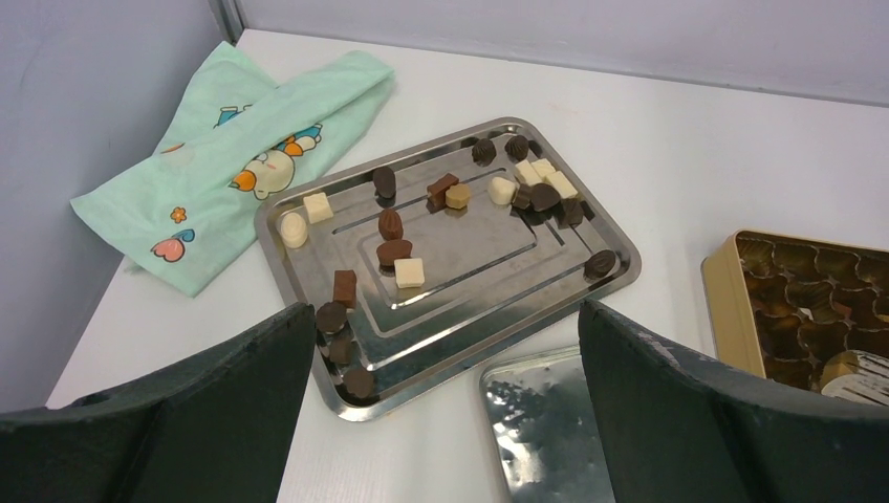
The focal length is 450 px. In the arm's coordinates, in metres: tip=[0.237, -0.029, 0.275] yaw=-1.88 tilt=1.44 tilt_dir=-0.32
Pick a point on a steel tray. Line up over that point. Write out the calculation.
Steel tray: at (504, 287)
Spot straight below the gripper: (426, 444)
Error right in the picture ≈ 0.077 m
Error up in the picture ≈ 0.147 m
Picture right, in the arm's axes = (cos(yaw), sin(yaw)) = (cos(-1.88), sin(-1.88)) = (-0.304, -0.953)
Picture up, in the arm's axes = (-sin(yaw), cos(yaw)) = (0.953, -0.304)
Move = error right × picture right + error up × picture up = 0.077 × (-0.304, -0.953) + 0.147 × (0.953, -0.304) = (0.117, -0.118) m
Goal = tip + move = (0.237, -0.029) + (0.117, -0.118) = (0.354, -0.147) m
Distance to move = √(0.117² + (-0.118)²) = 0.166 m
Lined up before moving (within 0.02 m)? 0.166 ≥ 0.02, so no
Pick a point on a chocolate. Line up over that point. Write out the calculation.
Chocolate: at (384, 175)
Spot straight below the gripper: (426, 444)
Error right in the picture ≈ -0.051 m
Error up in the picture ≈ 0.272 m
Picture right, in the arm's axes = (cos(yaw), sin(yaw)) = (cos(-1.88), sin(-1.88)) = (-0.304, -0.953)
Picture up, in the arm's axes = (-sin(yaw), cos(yaw)) = (0.953, -0.304)
Move = error right × picture right + error up × picture up = -0.051 × (-0.304, -0.953) + 0.272 × (0.953, -0.304) = (0.275, -0.034) m
Goal = tip + move = (0.237, -0.029) + (0.275, -0.034) = (0.512, -0.063) m
Distance to move = √(0.275² + (-0.034)²) = 0.277 m
Lined up before moving (within 0.02 m)? 0.277 ≥ 0.02, so no
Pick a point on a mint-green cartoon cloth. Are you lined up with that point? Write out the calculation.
Mint-green cartoon cloth: at (171, 212)
Spot straight below the gripper: (426, 444)
Error right in the picture ≈ -0.254 m
Error up in the picture ≈ 0.207 m
Picture right, in the arm's axes = (cos(yaw), sin(yaw)) = (cos(-1.88), sin(-1.88)) = (-0.304, -0.953)
Picture up, in the arm's axes = (-sin(yaw), cos(yaw)) = (0.953, -0.304)
Move = error right × picture right + error up × picture up = -0.254 × (-0.304, -0.953) + 0.207 × (0.953, -0.304) = (0.274, 0.179) m
Goal = tip + move = (0.237, -0.029) + (0.274, 0.179) = (0.511, 0.150) m
Distance to move = √(0.274² + 0.179²) = 0.327 m
Lined up (within 0.02 m)? 0.327 ≥ 0.02, so no
